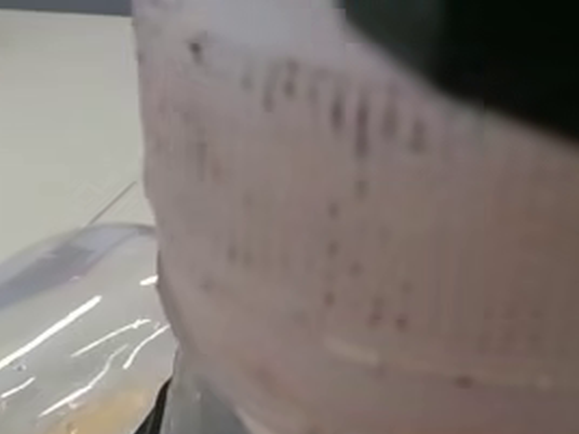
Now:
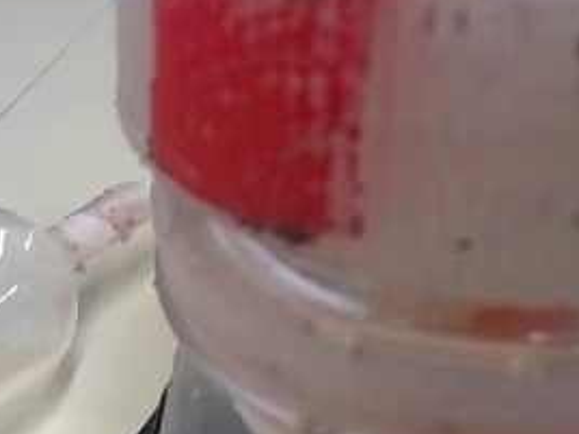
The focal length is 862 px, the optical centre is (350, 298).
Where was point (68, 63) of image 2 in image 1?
hidden
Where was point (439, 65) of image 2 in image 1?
out of view
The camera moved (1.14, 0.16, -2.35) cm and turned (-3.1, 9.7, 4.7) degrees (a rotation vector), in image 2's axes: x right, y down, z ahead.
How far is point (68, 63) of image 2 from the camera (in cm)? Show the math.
In image 1: hidden, so can't triangulate
Estimated depth ≈ 51.4 cm
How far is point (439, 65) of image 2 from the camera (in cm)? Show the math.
In image 1: out of view, so can't triangulate
Estimated depth ≈ 14.0 cm
